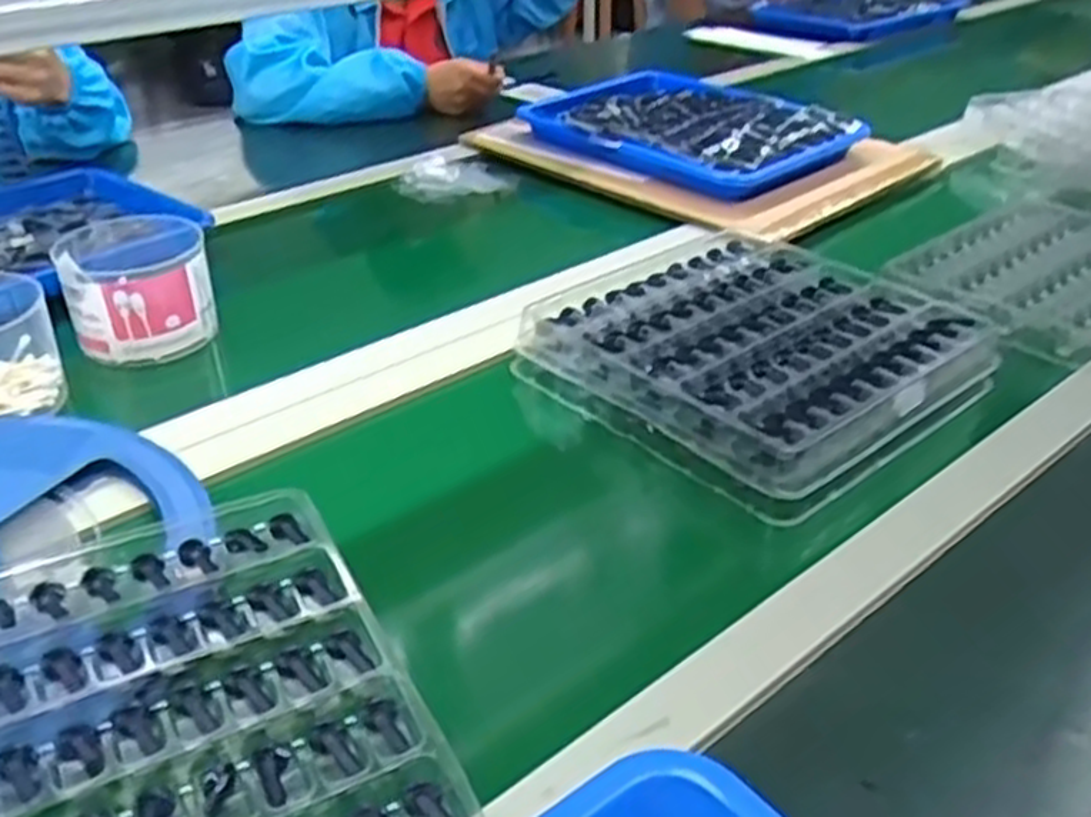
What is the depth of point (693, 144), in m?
1.122
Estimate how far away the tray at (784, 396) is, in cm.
74.1
